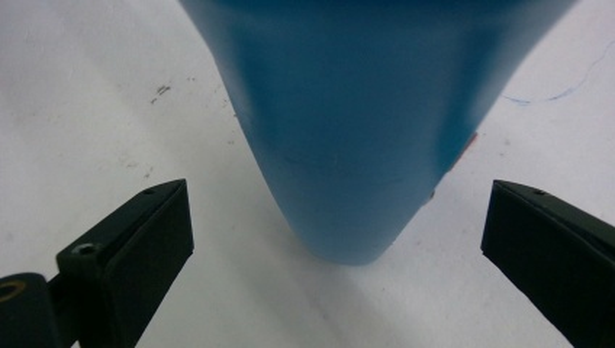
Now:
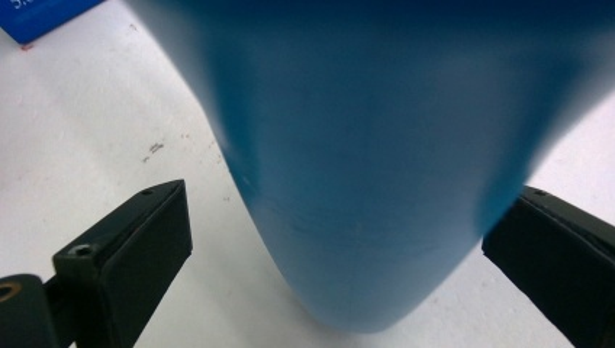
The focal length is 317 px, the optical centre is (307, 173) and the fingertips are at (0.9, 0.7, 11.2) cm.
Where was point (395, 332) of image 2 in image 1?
[378, 267]
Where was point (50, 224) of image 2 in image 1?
[66, 159]
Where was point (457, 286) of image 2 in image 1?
[440, 231]
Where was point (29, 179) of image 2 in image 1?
[43, 115]
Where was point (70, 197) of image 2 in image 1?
[83, 135]
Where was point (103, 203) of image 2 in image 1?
[115, 141]
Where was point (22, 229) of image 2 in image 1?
[42, 163]
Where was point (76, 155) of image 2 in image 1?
[86, 94]
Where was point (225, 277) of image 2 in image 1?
[228, 214]
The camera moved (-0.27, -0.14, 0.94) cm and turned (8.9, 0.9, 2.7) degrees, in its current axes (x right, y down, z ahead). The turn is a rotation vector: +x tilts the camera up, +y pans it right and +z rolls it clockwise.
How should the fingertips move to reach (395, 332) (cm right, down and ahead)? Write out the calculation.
Same point in image 1: (378, 267)
Lens distortion: small
Without the rotation = (378, 267) rotated by (-8.9, -0.9, -2.7) degrees = (383, 320)
Shift in x = 383 - 395 = -12 px
Pixels from centre = 383 - 307 = 76 px
Depth = (focal length · move right - pixels from centre · move ahead) / shift = (317 · (-0.27) - 76 · 0.94) / (-12) = (-85.59 - 71.44) / (-12) = -157.03 / (-12) = 13.1 cm
Right of the camera = (x - centre x) · depth / focal length = (395 - 307) · 13.1 / 317 = 3.6 cm
Down from the camera = (y - centre y) · depth / focal length = (332 - 173) · 13.1 / 317 = 6.6 cm
Offset = (right, down, depth) - fingertips = (3.6, 6.6, 13.1) - (0.9, 0.7, 11.2) = (2.7, 5.9, 1.9) cm
Would closing now pinch that exact spot? no
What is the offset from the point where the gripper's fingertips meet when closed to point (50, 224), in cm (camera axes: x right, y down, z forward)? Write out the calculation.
Same point in image 1: (66, 159)
Lens distortion: small
Without the rotation = (66, 159) rotated by (-8.9, -0.9, -2.7) degrees = (57, 220)
Shift in x = 57 - 50 = 7 px, too small to triangulate
Depth by eye ≈ 18.5 cm
Right of the camera ≈ -15.2 cm
Down from the camera ≈ 3.0 cm
Offset = (right, down, depth) - fingertips = (-15.2, 3.0, 18.5) - (0.9, 0.7, 11.2) = (-16.1, 2.3, 7.3) cm
Would closing now pinch that exact spot? no
